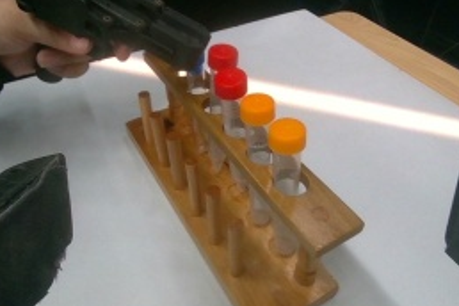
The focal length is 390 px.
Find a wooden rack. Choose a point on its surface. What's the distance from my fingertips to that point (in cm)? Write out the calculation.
Where the fingertips would meet: pixel (248, 169), depth ≈ 11.2 cm
Wooden rack: pixel (278, 285), depth ≈ 26.3 cm
Ahead = object depth - fingertip depth = 26.3 - 11.2 = 15.1 cm
Right of the fingertips ≈ 3.2 cm
Down from the fingertips ≈ 8.8 cm
Total distance = √(ahead² + right² + down²) = √(15.1² + 3.2² + 8.8²) = 17.8 cm
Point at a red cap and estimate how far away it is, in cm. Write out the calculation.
Location: (230, 80)
Edge pixels: (216, 83), (246, 83)
Size in the image = 246 - 216 = 30 px
Real size ≈ 1.8 cm
Depth = focal length · real size / size in the image = 390 · 1.8 / 30 = 23.4 cm
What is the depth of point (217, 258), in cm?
27.9
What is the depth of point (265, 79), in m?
0.472
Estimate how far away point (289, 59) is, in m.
0.503
